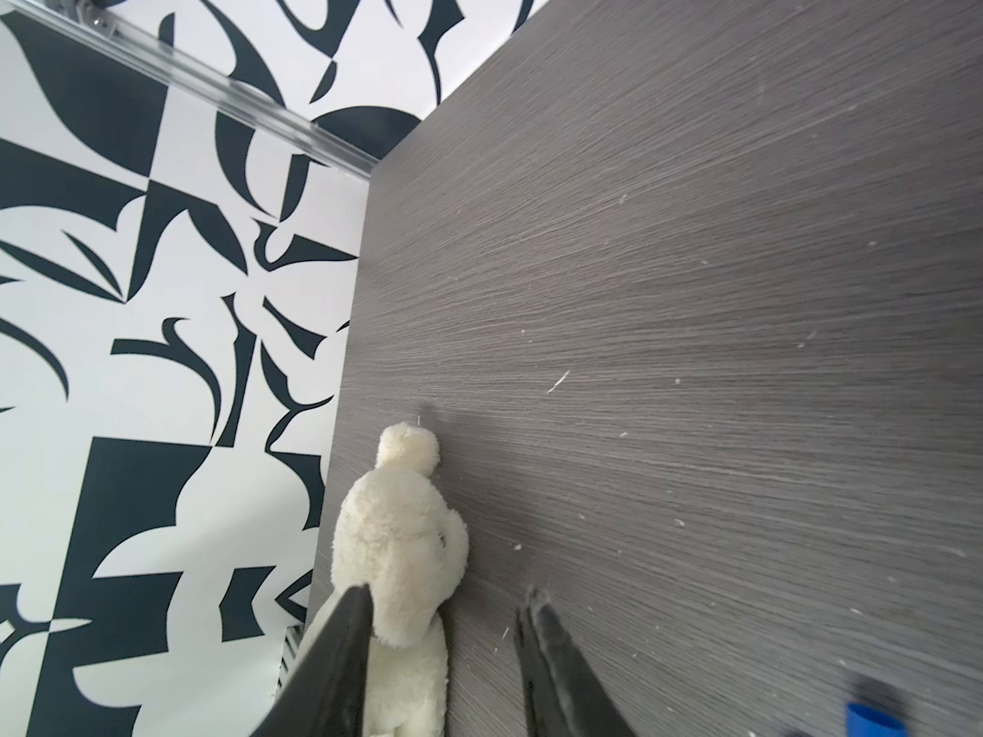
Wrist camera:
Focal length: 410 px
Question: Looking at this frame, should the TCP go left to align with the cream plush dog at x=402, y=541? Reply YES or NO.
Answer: YES.

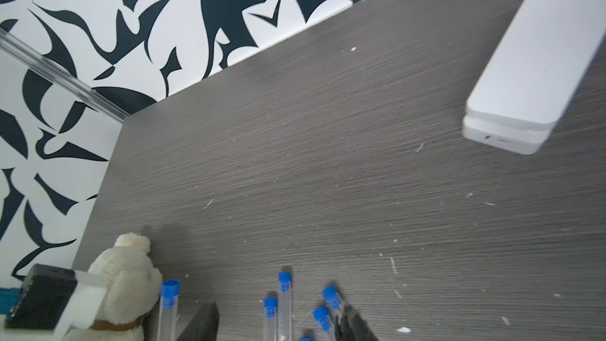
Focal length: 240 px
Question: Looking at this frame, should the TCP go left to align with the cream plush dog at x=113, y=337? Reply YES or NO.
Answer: YES.

